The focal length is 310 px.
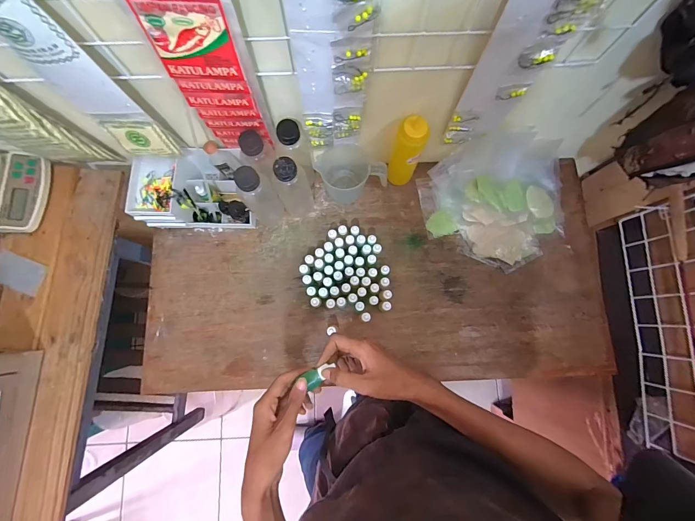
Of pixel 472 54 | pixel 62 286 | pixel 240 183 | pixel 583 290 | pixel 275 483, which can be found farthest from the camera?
pixel 583 290

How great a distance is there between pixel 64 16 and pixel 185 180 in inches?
12.61

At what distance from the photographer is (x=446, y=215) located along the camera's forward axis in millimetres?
690

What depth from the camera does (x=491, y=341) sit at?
0.657 metres

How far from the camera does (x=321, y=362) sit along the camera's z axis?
422 millimetres

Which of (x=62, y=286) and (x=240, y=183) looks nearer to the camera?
(x=240, y=183)

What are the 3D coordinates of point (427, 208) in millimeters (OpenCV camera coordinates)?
(183, -118, 700)

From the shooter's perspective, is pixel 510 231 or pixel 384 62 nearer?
pixel 384 62

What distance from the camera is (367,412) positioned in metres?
0.514

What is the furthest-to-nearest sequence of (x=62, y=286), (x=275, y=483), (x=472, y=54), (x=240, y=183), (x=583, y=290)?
(x=583, y=290), (x=62, y=286), (x=240, y=183), (x=472, y=54), (x=275, y=483)

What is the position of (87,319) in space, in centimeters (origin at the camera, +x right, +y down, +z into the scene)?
(-48.8, 11.1, 57.7)

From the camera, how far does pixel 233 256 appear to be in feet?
2.253

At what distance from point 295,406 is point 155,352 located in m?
0.416

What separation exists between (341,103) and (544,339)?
2.036 ft

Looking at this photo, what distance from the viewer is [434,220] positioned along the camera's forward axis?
69.7 centimetres

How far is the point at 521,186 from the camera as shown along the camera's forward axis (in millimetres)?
672

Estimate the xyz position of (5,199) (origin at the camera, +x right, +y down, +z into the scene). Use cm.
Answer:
(-64.2, -11.4, 57.6)

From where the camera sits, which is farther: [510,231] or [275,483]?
[510,231]

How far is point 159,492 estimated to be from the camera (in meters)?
1.207

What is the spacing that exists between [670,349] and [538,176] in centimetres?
41.3

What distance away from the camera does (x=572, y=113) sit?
1.869 feet

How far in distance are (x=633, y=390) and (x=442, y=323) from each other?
42.9 centimetres

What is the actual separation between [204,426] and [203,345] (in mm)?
570
